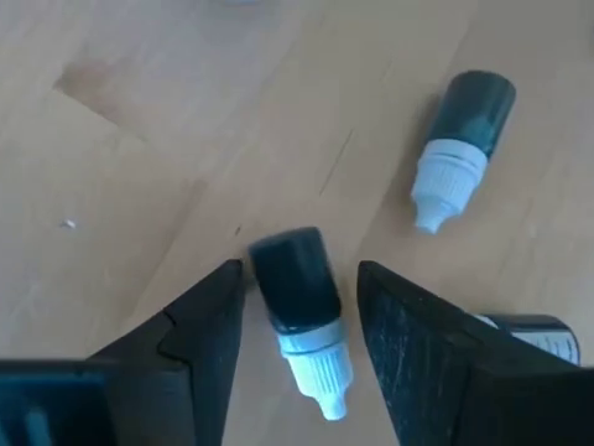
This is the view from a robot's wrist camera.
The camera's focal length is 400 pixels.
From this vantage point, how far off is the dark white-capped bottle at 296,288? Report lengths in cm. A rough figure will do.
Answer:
9 centimetres or so.
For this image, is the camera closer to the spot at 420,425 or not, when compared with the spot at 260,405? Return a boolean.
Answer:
True
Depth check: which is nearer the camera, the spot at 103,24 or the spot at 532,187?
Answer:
Should be the spot at 103,24.
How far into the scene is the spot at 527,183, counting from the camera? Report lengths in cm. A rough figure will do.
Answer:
Looks like 14 centimetres.
